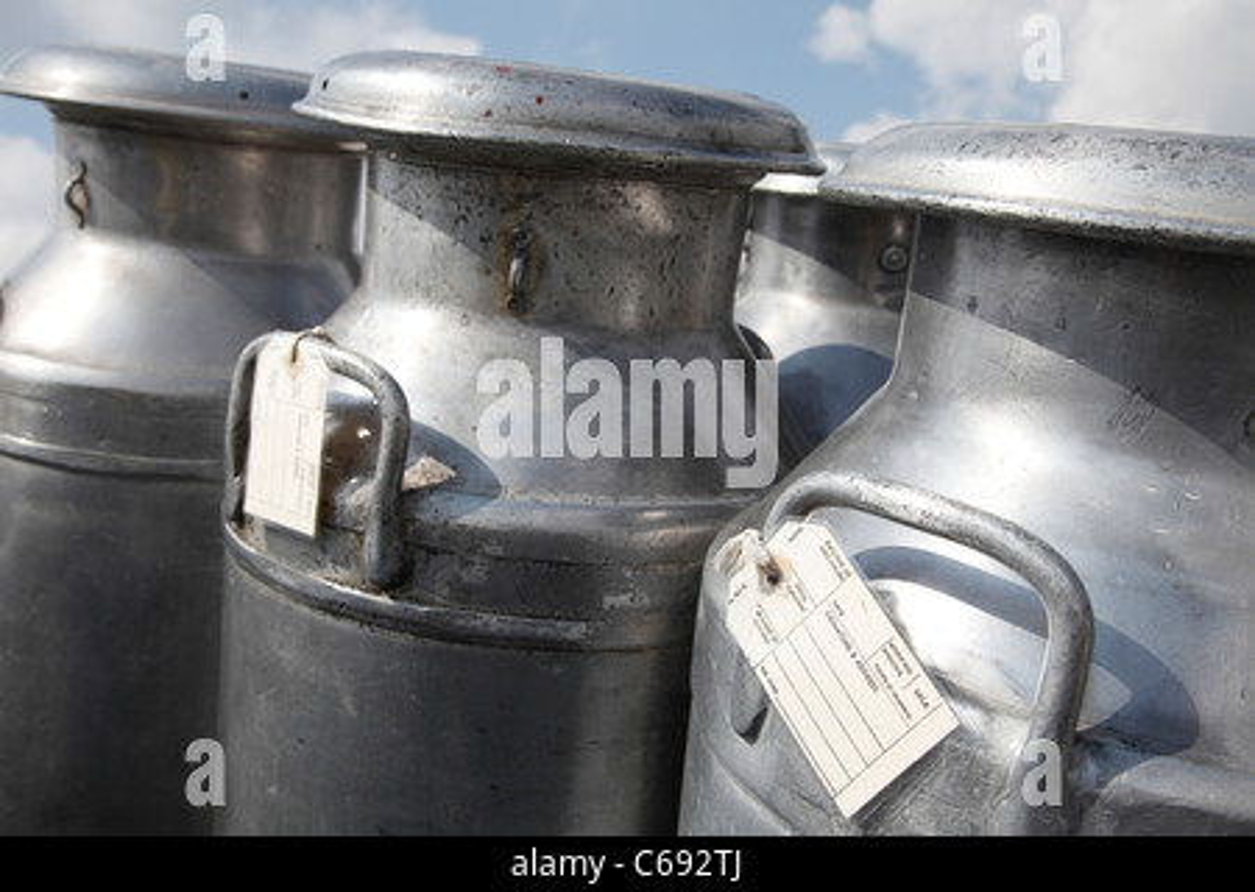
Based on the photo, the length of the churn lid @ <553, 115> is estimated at 9.8 inches.
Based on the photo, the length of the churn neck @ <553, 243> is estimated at 7.4 inches.
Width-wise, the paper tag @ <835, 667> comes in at 2.3 inches.
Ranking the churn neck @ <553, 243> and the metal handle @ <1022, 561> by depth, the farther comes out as the churn neck.
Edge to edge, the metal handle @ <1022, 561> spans 6.2 inches.
